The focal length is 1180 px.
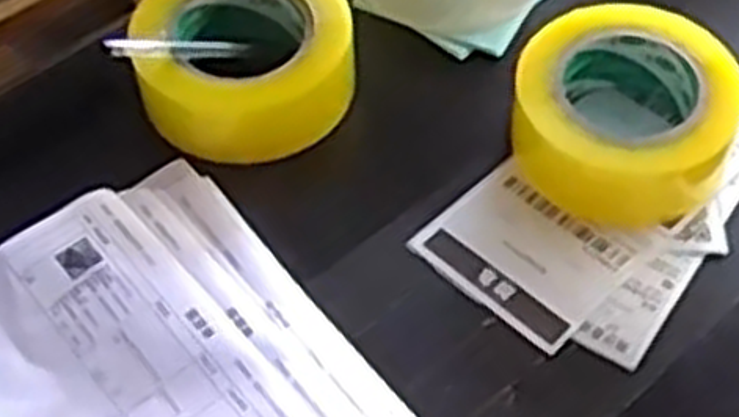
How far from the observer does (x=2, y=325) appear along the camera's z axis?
0.560 metres

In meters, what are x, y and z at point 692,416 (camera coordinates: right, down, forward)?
(0.152, 0.098, 0.549)

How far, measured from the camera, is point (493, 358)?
56.9cm

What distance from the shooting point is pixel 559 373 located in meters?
0.565

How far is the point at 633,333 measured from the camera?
575mm

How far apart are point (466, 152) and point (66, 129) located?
0.211 metres

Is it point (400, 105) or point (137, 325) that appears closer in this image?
point (137, 325)

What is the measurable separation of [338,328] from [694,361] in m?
0.175

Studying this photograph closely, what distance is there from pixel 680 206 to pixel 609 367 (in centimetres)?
10.2

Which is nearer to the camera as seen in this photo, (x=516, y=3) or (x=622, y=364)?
(x=622, y=364)

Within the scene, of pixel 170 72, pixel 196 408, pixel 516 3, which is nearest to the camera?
pixel 196 408

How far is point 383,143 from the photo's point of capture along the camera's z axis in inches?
25.22

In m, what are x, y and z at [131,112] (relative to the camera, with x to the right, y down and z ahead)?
(-0.126, -0.051, 0.631)

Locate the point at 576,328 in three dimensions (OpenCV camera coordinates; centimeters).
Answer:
(10.2, 5.9, 57.5)

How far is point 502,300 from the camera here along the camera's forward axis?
587 millimetres

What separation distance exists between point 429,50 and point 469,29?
0.026 meters

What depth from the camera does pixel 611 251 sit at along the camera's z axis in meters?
0.602

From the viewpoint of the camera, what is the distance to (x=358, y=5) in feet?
2.193

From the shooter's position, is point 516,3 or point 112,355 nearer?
point 112,355

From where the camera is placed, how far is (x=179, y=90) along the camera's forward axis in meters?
0.598

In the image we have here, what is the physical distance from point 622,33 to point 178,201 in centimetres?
25.2

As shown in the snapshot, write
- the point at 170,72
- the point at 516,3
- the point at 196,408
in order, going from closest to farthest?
the point at 196,408 → the point at 170,72 → the point at 516,3

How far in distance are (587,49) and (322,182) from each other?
159 mm
